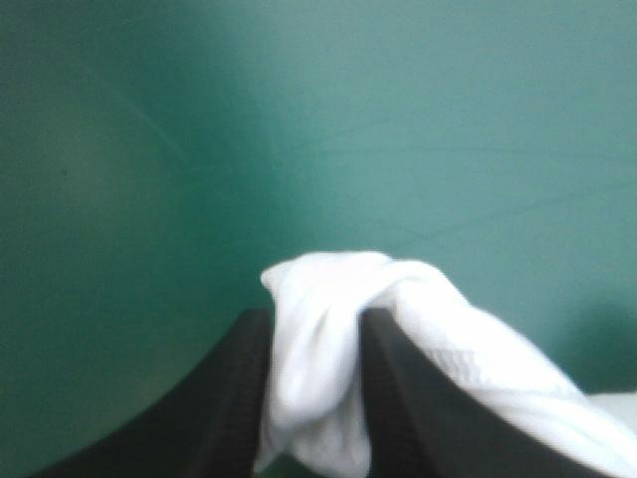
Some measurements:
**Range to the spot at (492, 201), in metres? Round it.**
0.16 metres

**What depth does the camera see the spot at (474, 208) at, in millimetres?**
160 millimetres

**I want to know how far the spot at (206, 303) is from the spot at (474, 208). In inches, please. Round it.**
4 inches

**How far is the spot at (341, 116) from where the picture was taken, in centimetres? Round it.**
17 centimetres

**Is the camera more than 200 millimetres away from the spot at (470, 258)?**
no

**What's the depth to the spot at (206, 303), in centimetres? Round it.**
17 centimetres

